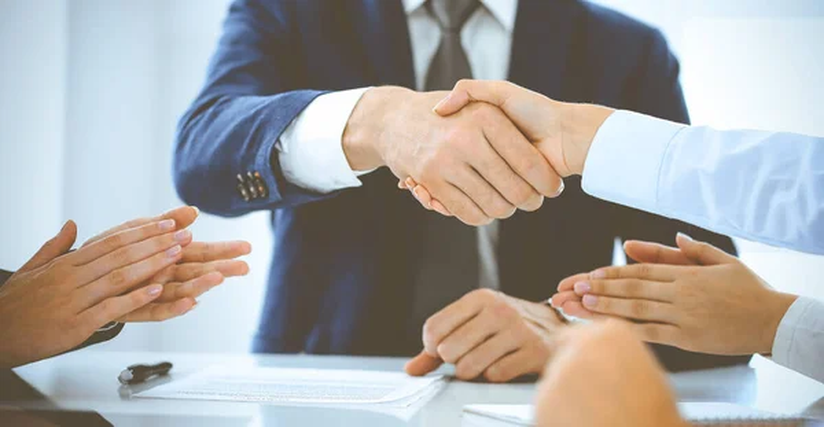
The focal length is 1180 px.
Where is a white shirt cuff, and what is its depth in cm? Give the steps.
Pixel: (628, 159)
Opposite edges: (607, 199), (650, 117)
Apparent span = sqrt((650 - 607)^2 + (199 - 117)^2) = 93 px
Physical span ≈ 8.7 cm
Depth = focal length * physical span / apparent span = 1180 * 8.7 / 93 = 110.4 cm
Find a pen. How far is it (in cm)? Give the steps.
Pixel: (143, 372)
Opposite edges: (117, 378), (170, 365)
Apparent span = sqrt((170 - 117)^2 + (378 - 365)^2) = 55 px
Physical span ≈ 5.1 cm
Depth = focal length * physical span / apparent span = 1180 * 5.1 / 55 = 109.4 cm
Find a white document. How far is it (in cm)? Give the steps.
Pixel: (297, 386)
Opposite edges: (135, 394), (434, 386)
Apparent span = sqrt((434 - 135)^2 + (394 - 386)^2) = 299 px
Physical span ≈ 26.5 cm
Depth = focal length * physical span / apparent span = 1180 * 26.5 / 299 = 104.6 cm
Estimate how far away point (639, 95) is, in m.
1.51
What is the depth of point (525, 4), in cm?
147.8
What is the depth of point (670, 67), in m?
1.52
